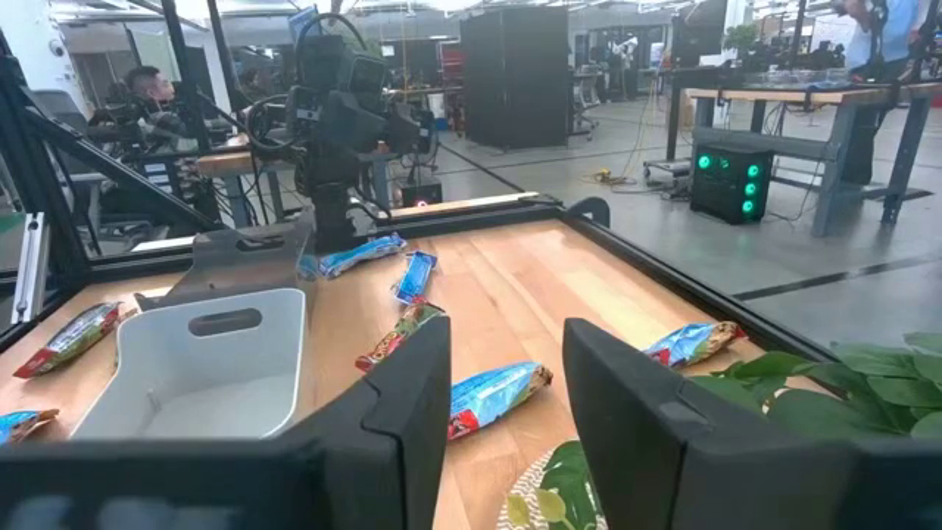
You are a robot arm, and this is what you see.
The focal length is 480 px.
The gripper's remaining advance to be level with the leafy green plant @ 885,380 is five centimetres.
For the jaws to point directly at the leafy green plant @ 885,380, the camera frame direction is down.
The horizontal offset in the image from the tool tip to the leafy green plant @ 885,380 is thirteen centimetres right.
